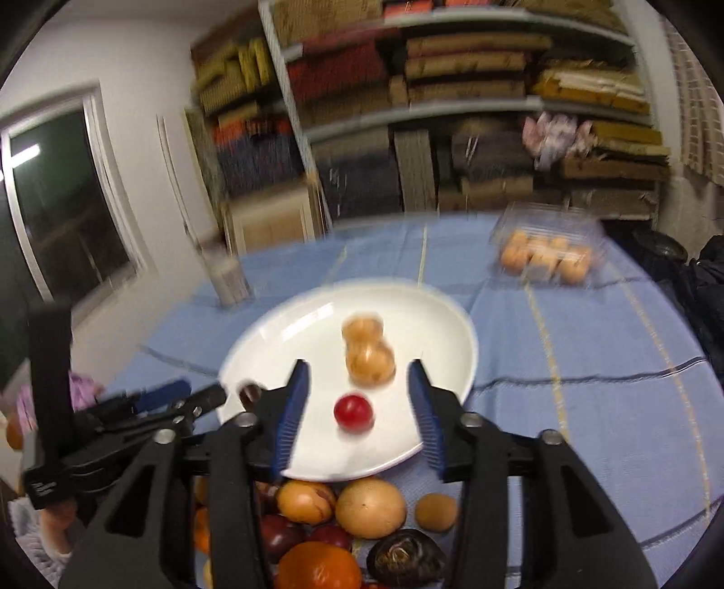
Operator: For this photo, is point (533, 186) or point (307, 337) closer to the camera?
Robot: point (307, 337)
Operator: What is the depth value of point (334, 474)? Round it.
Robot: 0.15 m
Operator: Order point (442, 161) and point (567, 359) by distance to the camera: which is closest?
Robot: point (567, 359)
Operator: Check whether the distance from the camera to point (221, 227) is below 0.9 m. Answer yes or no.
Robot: no
